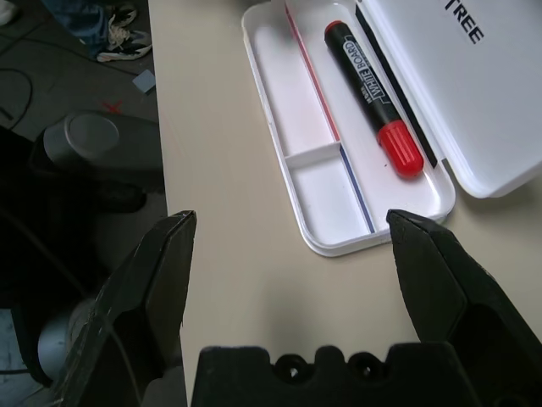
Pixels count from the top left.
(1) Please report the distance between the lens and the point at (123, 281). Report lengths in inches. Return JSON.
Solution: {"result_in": 3.2}
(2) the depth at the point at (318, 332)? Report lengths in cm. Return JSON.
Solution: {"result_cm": 17.5}
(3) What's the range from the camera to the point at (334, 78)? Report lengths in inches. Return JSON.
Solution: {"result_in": 9.1}
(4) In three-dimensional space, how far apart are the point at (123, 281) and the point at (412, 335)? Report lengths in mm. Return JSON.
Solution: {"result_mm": 148}
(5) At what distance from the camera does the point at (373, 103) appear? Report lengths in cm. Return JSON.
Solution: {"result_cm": 20.6}
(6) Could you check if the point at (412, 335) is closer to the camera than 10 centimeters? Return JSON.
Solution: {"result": false}
